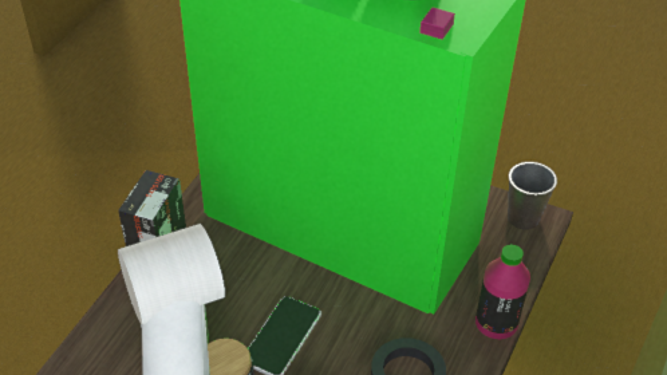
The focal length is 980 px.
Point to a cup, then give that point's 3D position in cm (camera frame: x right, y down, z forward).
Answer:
[525, 204], at (31.7, 2.8, 166.7)

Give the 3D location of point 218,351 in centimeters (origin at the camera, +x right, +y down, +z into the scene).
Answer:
(-15.9, 22.9, 135.8)

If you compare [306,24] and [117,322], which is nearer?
[306,24]

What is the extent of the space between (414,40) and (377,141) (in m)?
0.193

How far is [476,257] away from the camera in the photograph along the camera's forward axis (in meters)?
1.674

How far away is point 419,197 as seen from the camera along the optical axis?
1.425 m

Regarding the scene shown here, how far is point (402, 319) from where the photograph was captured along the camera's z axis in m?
1.579

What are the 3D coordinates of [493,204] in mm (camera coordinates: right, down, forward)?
(280, 30, 1762)

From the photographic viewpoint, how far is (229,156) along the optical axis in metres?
1.587

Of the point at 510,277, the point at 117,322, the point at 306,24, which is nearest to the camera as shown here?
the point at 306,24

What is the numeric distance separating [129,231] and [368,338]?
415 millimetres

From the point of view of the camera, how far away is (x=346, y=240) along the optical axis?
61.98 inches

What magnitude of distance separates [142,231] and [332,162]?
319 millimetres

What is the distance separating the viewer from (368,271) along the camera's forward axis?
1.596 meters

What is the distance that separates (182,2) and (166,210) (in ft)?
1.084

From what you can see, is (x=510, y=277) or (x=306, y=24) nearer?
(x=306, y=24)

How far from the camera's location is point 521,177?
171.2 cm

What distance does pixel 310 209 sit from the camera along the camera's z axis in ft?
5.153
